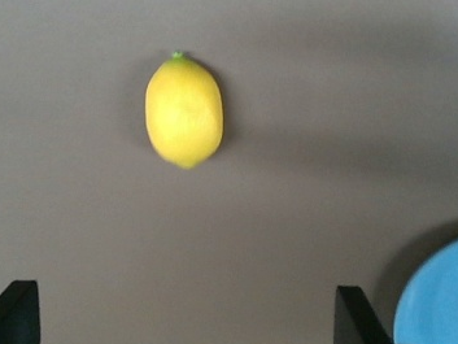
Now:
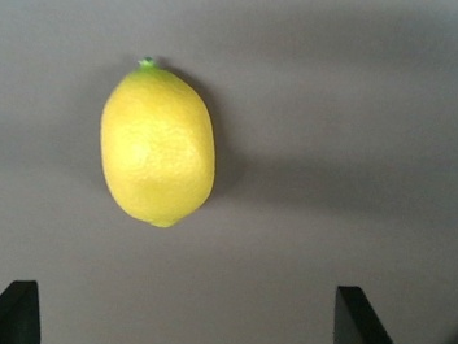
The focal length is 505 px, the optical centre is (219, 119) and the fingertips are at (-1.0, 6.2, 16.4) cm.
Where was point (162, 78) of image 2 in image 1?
[188, 67]
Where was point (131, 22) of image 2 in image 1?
[164, 26]
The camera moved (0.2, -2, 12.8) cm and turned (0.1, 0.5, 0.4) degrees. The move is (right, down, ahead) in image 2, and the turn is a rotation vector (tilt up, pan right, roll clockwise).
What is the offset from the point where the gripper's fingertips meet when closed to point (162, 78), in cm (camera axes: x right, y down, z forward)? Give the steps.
In image 1: (188, 67)
Lens distortion: small
Corrected for the turn = (188, 67) rotated by (-0.1, -0.5, -0.4) degrees = (183, 68)
Shift in x = 183 - 162 = 21 px
Pixels from centre = 183 - 219 = -36 px
Depth = (focal length × move right - pixels from centre × move ahead) / shift = (505 × 0.2 - (-36) × 12.8) / 21 = (101 - (-460.8)) / 21 = 561.8 / 21 = 26.8 cm
Right of the camera = (x - centre x) × depth / focal length = (162 - 219) × 26.8 / 505 = -3.0 cm
Down from the camera = (y - centre y) × depth / focal length = (78 - 119) × 26.8 / 505 = -2.2 cm
From the fingertips = (right, down, depth) - fingertips = (-3.0, -2.2, 26.8) - (-1.0, 6.2, 16.4) = (-2.0, -8.4, 10.4) cm
Between the fingers? no
